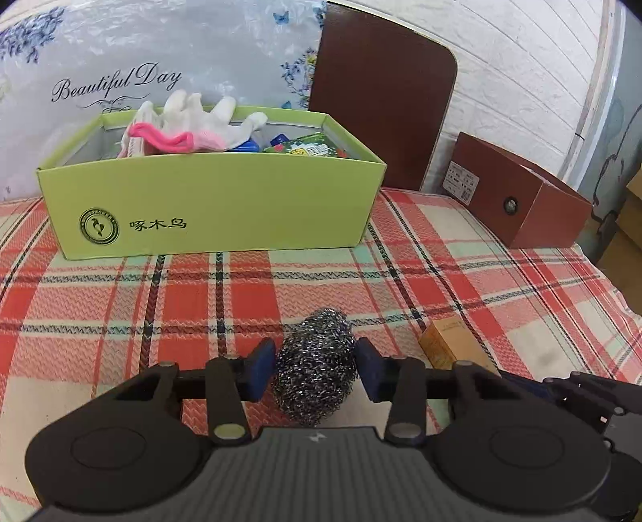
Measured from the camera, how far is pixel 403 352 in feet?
0.66

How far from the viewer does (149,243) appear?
0.21 meters

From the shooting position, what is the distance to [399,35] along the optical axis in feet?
0.92

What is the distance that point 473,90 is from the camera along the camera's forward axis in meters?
0.37

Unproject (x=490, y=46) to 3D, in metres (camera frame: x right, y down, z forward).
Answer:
(0.285, -0.368, 0.318)

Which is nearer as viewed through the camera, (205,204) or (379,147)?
(205,204)

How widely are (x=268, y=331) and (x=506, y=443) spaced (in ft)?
0.53

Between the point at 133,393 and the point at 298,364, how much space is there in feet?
0.24

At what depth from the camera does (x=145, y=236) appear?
0.667 feet

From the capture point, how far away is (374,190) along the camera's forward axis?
235mm

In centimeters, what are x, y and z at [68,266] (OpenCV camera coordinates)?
(-20.7, -0.5, 18.5)

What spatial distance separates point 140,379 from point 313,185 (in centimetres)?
17.8

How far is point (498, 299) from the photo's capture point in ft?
0.89

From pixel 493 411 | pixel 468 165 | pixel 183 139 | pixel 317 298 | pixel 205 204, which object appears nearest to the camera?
pixel 493 411

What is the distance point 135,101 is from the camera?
0.25m

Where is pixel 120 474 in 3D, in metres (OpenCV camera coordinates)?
(-0.039, 0.041, 0.040)

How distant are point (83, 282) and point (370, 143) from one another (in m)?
0.37

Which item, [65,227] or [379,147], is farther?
[379,147]

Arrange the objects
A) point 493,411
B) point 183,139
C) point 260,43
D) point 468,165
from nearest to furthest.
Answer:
point 493,411, point 183,139, point 260,43, point 468,165

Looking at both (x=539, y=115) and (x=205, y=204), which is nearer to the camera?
(x=205, y=204)

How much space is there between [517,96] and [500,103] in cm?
5.3

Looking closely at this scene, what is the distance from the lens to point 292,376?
129 millimetres

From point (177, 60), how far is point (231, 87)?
0.240ft
